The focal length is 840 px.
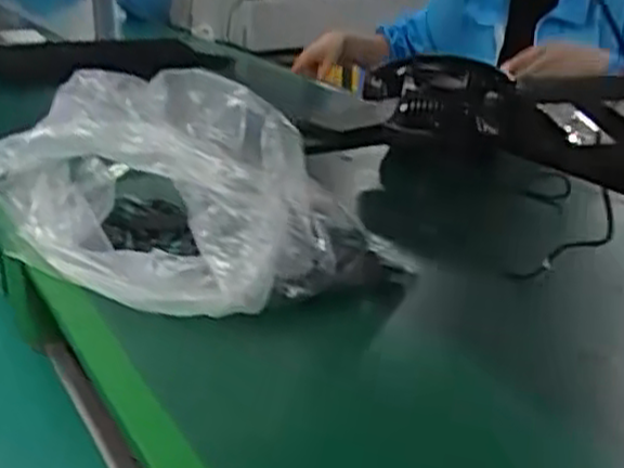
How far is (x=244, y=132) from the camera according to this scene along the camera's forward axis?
55.7 cm

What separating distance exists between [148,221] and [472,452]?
0.997ft

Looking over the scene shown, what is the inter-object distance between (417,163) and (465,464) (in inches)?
13.18

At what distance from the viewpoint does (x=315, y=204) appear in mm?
590

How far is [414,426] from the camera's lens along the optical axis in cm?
62.1

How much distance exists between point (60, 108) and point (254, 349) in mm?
219

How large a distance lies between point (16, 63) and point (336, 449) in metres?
1.22

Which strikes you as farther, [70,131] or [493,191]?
[493,191]

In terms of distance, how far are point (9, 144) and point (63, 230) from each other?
0.07 metres

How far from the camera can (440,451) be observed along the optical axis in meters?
0.62

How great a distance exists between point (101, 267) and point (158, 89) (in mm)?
128

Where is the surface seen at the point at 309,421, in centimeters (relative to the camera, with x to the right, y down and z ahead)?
(-0.2, 14.7, 65.5)

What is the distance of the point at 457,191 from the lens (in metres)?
0.85

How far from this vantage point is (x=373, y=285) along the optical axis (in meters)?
0.55

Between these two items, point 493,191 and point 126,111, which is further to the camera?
point 493,191

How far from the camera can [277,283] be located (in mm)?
533

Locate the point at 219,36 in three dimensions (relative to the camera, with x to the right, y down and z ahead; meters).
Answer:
(-0.289, -0.618, 2.631)

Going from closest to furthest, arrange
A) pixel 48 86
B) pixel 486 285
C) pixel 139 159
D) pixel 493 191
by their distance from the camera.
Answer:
pixel 139 159 < pixel 486 285 < pixel 493 191 < pixel 48 86

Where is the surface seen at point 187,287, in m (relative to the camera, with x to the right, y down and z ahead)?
(-0.074, 0.032, 0.505)

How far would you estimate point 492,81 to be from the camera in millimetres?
847

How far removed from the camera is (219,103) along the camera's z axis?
58.0 cm

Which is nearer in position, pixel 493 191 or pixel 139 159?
pixel 139 159

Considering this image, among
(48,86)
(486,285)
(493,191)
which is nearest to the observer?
(486,285)
